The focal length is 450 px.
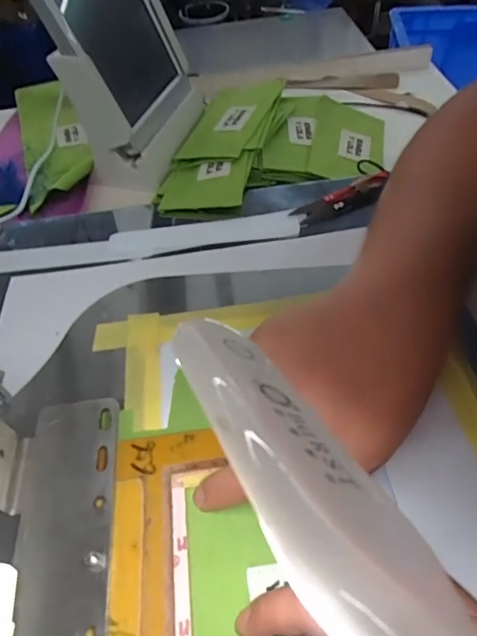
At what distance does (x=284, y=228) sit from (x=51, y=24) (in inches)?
9.99

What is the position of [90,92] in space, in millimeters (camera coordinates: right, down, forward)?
(-132, -202, 398)

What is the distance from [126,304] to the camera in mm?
353

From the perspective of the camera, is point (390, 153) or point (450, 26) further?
point (450, 26)

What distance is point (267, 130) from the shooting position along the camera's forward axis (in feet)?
1.485

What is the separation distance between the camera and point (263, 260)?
0.376m

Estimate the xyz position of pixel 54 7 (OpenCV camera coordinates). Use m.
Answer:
(-0.146, -0.246, 0.354)

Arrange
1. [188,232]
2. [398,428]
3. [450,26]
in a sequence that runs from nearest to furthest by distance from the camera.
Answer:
[398,428]
[188,232]
[450,26]

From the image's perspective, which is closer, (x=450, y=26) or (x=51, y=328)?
(x=51, y=328)

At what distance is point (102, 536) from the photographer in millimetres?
239

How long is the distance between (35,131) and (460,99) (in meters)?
0.465

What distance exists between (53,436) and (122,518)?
0.069 m

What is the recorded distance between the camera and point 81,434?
27.5 centimetres

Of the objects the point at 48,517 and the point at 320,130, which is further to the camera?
the point at 320,130

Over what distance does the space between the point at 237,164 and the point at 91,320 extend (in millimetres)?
215

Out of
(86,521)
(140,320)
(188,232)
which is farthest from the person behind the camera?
(188,232)

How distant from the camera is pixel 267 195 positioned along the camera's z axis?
16.86 inches

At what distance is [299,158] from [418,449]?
0.309 meters

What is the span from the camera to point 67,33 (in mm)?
366

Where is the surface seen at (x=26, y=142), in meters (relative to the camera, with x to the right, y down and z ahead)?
(-0.251, -0.207, 0.528)

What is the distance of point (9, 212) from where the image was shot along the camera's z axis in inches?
17.93

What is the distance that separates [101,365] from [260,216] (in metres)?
0.195

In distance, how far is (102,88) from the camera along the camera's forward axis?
391 mm
